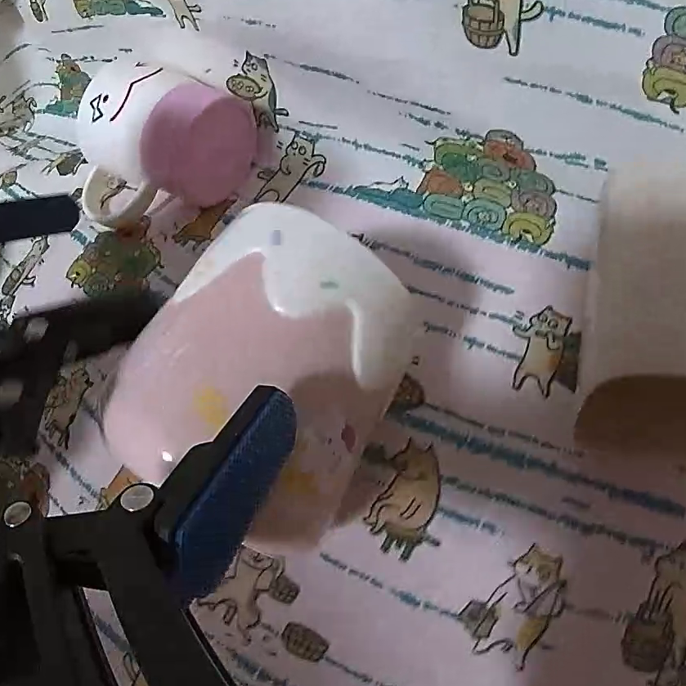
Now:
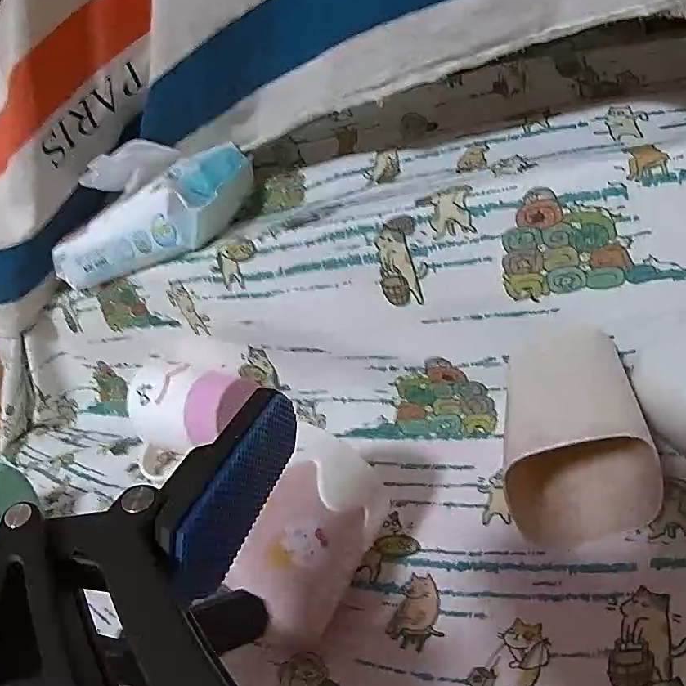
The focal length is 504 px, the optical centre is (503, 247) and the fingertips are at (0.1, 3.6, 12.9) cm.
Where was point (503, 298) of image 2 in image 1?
[632, 90]
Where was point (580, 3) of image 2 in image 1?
out of view
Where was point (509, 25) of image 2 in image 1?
out of view
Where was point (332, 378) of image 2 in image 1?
[349, 115]
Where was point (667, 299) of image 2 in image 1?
out of view
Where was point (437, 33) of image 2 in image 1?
out of view
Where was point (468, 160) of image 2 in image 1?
out of view
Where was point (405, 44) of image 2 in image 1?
out of view
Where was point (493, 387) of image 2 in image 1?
[564, 191]
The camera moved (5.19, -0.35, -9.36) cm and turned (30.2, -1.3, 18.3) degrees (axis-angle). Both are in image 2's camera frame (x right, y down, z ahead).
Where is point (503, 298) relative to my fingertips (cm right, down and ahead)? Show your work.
Match in image 1: (632, 90)
Lens distortion: small
With the camera's turn undone = (632, 90) rotated by (-30.2, 1.3, -18.3) degrees = (627, 324)
Parallax in x = 627 − 503 = 124 px
Pixels from centre = 627 − 503 = 124 px
Depth = (focal length × move right − pixels from centre × move ahead) / parallax = (504 × 5.19 − 124 × (-9.36)) / 124 = (2615.76 − (-1160.64)) / 124 = 3776.4 / 124 = 30.5 cm
Right of the camera = (x − centre x) × depth / focal length = (503 − 503) × 30.5 / 504 = 0.0 cm
Down from the camera = (y − centre y) × depth / focal length = (298 − 247) × 30.5 / 504 = 3.1 cm
Offset = (right, down, depth) − fingertips = (0.0, 3.1, 30.5) − (0.1, 3.6, 12.9) = (-0.1, -0.5, 17.6) cm
Between the fingers? no
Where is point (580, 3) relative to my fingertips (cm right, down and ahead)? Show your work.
Match in image 1: out of view, so can't triangulate
Depth by eye ≈ 28.0 cm
Right of the camera ≈ 4.7 cm
Down from the camera ≈ -14.9 cm
Offset = (right, down, depth) − fingertips = (4.7, -14.9, 28.0) − (0.1, 3.6, 12.9) = (4.6, -18.5, 15.1) cm
Between the fingers? no
